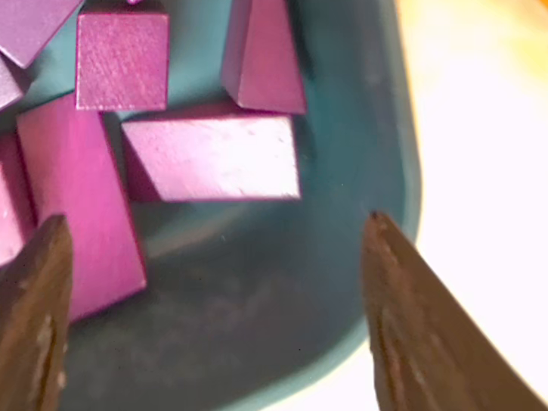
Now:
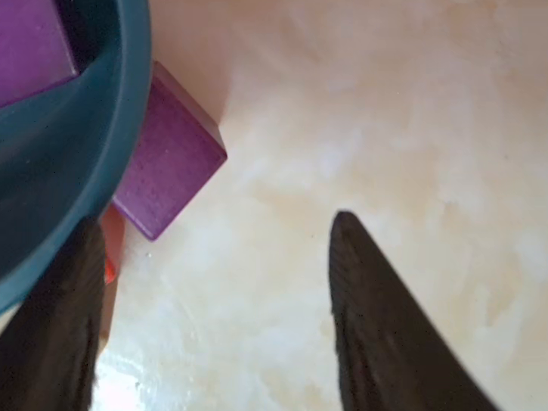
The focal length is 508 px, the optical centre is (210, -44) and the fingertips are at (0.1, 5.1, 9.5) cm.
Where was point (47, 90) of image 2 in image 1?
[275, 206]
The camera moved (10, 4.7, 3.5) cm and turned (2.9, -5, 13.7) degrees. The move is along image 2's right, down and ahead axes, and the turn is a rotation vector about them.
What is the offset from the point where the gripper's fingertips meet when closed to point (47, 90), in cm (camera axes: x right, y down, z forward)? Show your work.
Match in image 1: (275, 206)
Lens distortion: small
Corrected for the turn = (275, 206) rotated by (-2.9, 5, -13.7) degrees = (386, 215)
Parallax in x = 386 − 47 = 339 px
Pixels from centre = 386 − 210 = 176 px
Depth = (focal length × move right − pixels from centre × move ahead) / parallax = (508 × 10 − 176 × 3.5) / 339 = (5080 − 616) / 339 = 4464 / 339 = 13.2 cm
Right of the camera ≈ -4.3 cm
Down from the camera ≈ 3.3 cm
Offset = (right, down, depth) − fingertips = (-4.3, 3.3, 13.2) − (0.1, 5.1, 9.5) = (-4.4, -1.8, 3.7) cm
Between the fingers? no
